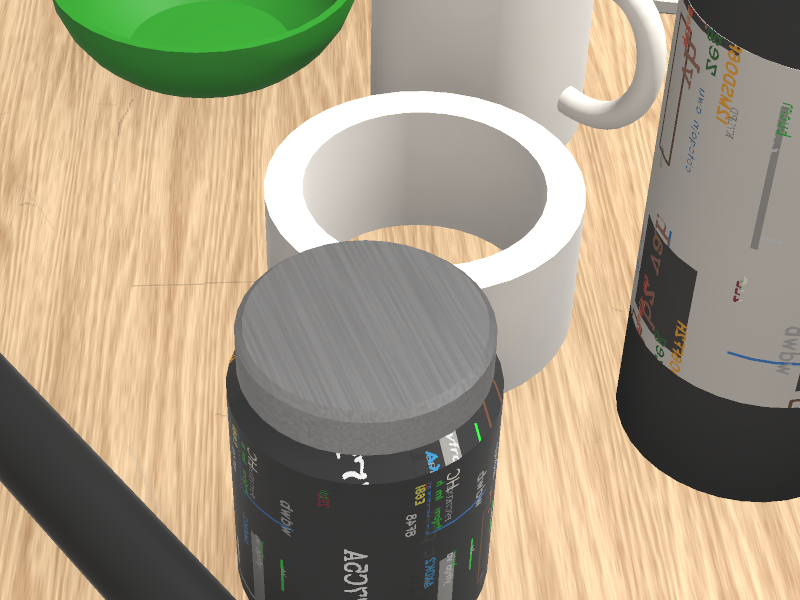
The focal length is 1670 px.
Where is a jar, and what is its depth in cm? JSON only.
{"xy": [364, 427], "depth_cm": 38.1}
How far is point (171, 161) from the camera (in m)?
0.60
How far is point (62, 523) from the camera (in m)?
0.45
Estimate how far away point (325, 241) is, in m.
0.50
